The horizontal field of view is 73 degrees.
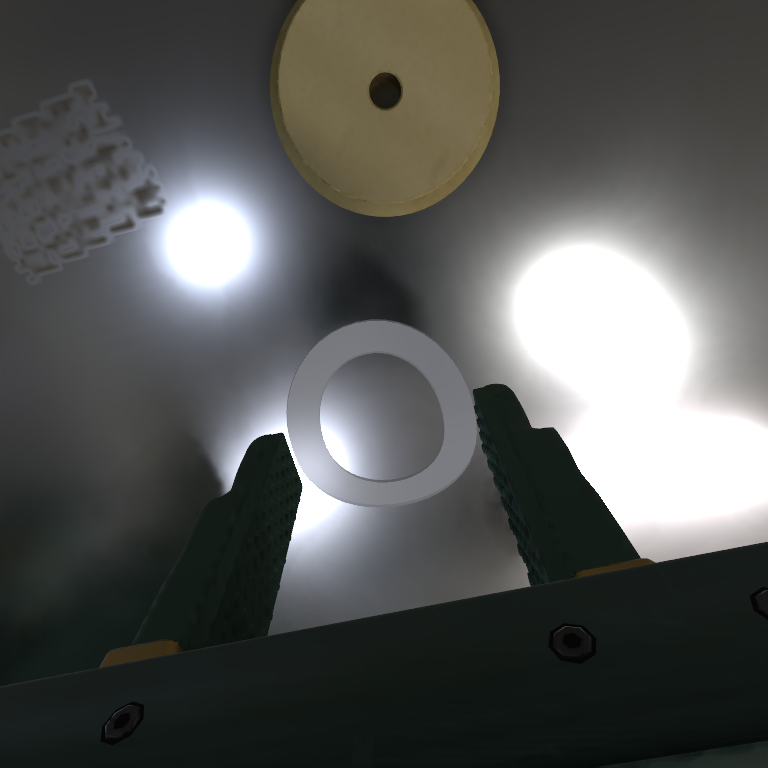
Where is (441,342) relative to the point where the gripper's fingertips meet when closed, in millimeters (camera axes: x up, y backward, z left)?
(32, -40, -21)

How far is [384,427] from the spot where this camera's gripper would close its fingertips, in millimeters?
54

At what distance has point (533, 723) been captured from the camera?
0.048 metres

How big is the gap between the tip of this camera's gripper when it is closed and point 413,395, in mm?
51

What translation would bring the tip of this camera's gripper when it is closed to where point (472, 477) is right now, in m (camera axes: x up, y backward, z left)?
(-0.022, -0.063, -0.037)

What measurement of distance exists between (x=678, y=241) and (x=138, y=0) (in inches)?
7.30

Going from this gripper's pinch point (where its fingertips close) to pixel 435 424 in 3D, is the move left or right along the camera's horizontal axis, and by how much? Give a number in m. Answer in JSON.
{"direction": "right", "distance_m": 0.020}

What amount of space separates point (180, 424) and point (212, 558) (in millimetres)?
114

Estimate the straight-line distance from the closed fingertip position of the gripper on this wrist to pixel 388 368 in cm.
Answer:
4.9

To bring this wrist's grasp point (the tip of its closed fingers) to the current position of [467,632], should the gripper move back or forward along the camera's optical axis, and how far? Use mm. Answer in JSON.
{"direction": "back", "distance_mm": 94}

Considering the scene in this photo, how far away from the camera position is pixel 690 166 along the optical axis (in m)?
0.168

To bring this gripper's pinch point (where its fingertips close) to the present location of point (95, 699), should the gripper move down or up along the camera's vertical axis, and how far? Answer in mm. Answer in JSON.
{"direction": "down", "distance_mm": 22}

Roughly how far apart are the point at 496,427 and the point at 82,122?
157 millimetres

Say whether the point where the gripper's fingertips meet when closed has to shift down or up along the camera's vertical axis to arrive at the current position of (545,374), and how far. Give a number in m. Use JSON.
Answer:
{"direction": "up", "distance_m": 0.020}

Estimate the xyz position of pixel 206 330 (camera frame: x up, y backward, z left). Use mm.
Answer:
(20, -190, 65)

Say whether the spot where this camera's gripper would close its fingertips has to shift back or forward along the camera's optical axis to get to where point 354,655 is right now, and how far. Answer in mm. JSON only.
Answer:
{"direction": "back", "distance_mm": 93}

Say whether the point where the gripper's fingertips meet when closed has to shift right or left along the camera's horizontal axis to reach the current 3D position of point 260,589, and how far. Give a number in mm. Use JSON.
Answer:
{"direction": "left", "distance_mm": 26}

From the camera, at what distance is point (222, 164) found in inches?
6.60

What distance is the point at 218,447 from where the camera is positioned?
8.21 inches

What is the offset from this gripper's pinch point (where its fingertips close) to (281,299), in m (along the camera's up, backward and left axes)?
(0.046, -0.033, 0.037)
